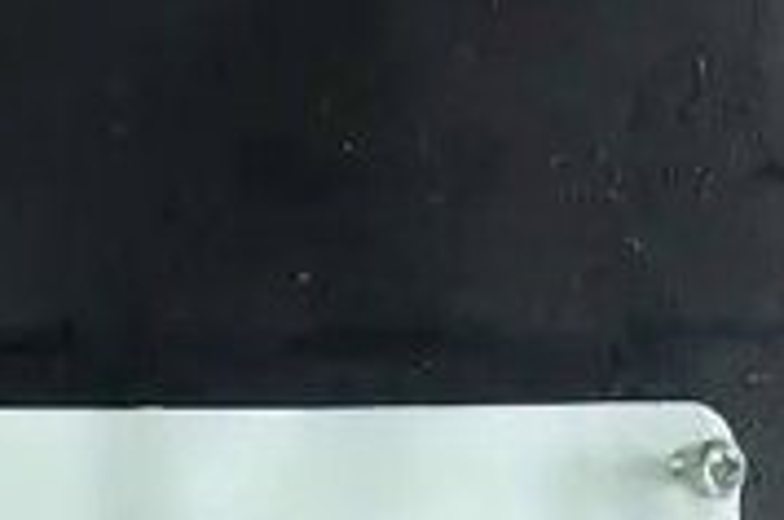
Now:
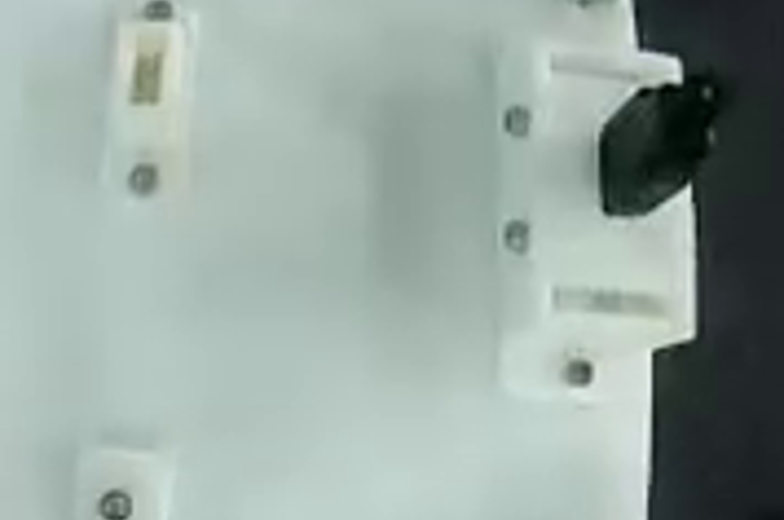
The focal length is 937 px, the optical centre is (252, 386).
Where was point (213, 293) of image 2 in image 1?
out of view
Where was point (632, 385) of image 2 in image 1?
out of view
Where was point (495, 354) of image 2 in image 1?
out of view
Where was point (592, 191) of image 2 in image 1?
out of view
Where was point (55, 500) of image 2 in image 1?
out of view
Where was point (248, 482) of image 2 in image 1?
out of view
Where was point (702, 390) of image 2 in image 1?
out of view
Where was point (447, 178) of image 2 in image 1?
out of view
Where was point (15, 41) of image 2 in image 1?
out of view
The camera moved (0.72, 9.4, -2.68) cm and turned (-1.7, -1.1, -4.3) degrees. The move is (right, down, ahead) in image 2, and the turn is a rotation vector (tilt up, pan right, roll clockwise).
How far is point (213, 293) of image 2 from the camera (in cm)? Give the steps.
Match in image 1: out of view, so can't triangulate
Depth by eye ≈ 15.8 cm
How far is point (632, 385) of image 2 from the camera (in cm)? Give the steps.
Match in image 1: out of view, so can't triangulate
Depth by eye ≈ 15.9 cm
